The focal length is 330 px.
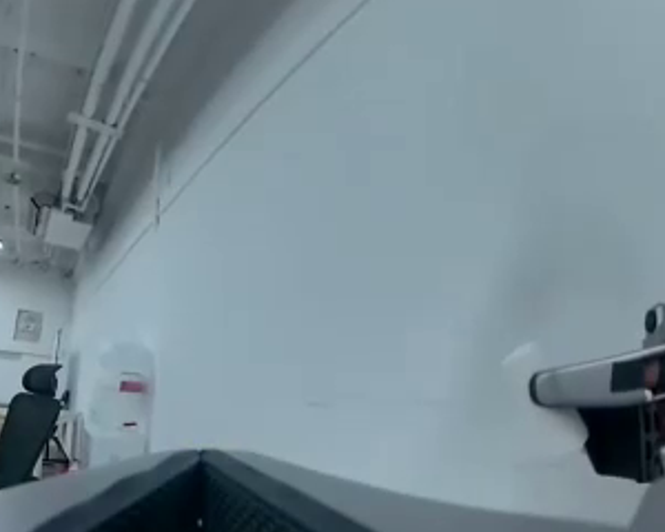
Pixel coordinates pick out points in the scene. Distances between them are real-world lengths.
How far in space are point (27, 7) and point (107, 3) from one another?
0.85 m

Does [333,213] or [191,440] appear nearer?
[333,213]

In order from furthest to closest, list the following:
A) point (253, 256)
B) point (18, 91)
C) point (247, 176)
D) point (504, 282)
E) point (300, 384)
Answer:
point (18, 91) > point (247, 176) > point (253, 256) > point (300, 384) > point (504, 282)

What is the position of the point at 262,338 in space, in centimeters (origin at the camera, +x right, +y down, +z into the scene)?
(-20.1, 21.7, 98.0)

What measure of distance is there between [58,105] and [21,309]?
337.0cm

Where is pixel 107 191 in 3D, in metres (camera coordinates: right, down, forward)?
(-2.577, -0.961, 3.291)

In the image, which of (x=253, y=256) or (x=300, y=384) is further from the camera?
(x=253, y=256)

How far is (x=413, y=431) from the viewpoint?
62.3 centimetres

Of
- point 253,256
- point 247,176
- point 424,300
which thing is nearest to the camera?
point 424,300

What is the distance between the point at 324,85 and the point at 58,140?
10.497 ft

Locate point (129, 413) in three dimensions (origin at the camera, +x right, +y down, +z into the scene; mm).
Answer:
(-959, 754, 1343)

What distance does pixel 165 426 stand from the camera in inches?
50.01

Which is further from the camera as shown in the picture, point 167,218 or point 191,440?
point 167,218

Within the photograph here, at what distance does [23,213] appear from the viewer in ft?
10.07

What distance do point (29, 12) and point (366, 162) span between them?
280.6 centimetres

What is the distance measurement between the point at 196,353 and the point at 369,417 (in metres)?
0.82

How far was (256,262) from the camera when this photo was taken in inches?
42.81

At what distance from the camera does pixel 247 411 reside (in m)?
0.94

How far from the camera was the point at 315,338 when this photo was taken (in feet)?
2.77

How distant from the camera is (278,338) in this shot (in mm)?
932

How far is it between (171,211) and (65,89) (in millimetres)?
1890

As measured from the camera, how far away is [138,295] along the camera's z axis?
6.243ft

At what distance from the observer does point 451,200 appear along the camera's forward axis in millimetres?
688
